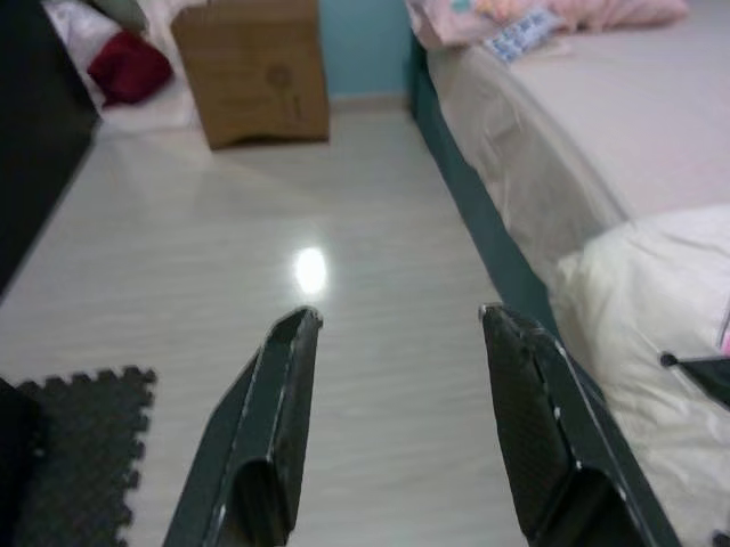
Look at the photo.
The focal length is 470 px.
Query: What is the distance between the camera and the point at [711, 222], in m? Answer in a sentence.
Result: From the viewpoint of this photo, the point at [711, 222] is 0.491 metres away.
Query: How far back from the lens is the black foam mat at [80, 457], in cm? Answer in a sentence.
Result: Seen from the camera, the black foam mat at [80, 457] lies at a depth of 83.8 centimetres.
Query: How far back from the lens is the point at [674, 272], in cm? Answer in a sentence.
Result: The camera is separated from the point at [674, 272] by 47.6 centimetres.
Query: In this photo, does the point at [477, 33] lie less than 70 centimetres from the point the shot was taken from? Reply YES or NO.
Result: NO.
